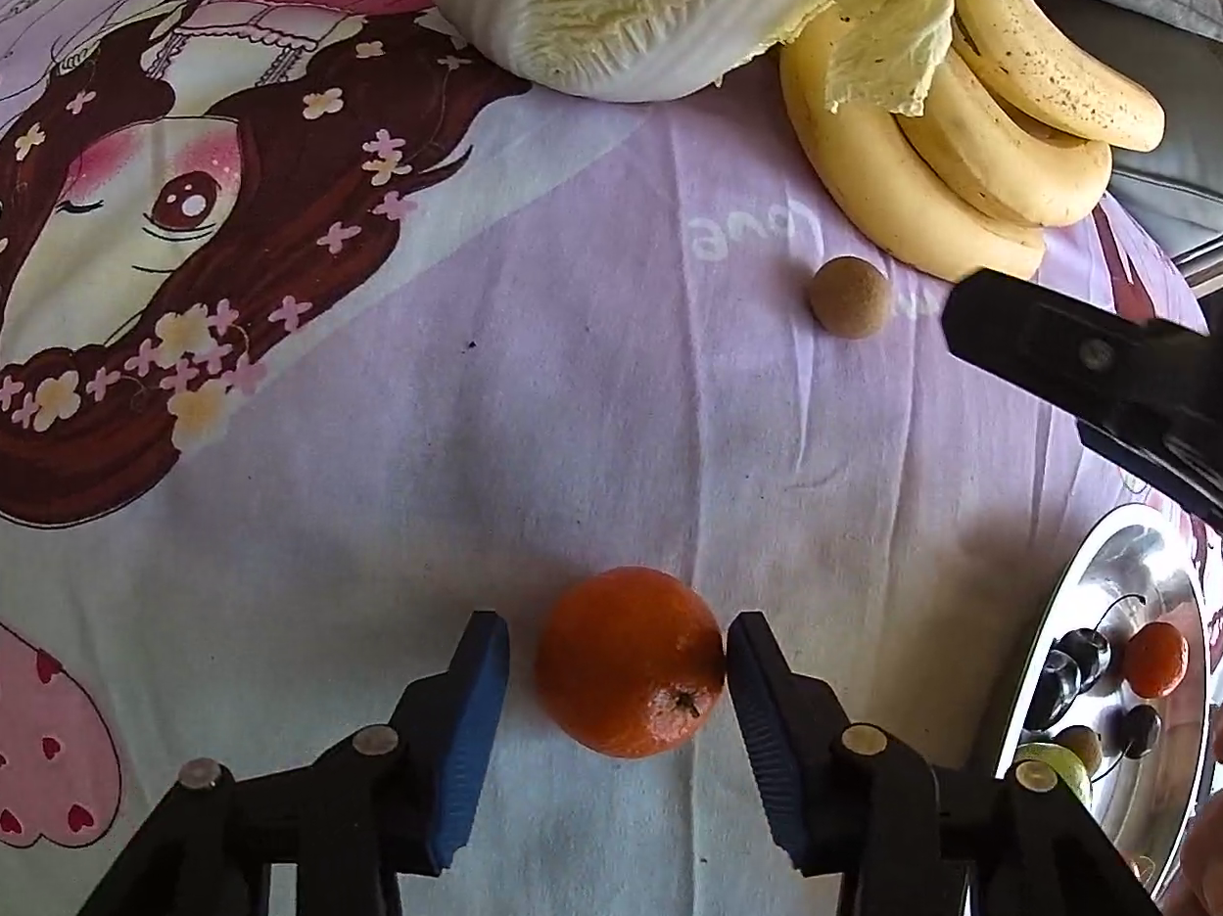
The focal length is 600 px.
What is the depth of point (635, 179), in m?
0.160
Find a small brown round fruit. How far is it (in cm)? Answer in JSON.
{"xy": [851, 297], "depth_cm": 15.8}
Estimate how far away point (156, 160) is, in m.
0.118
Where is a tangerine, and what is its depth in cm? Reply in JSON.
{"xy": [628, 668], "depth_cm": 10.5}
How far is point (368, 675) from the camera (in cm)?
11.8
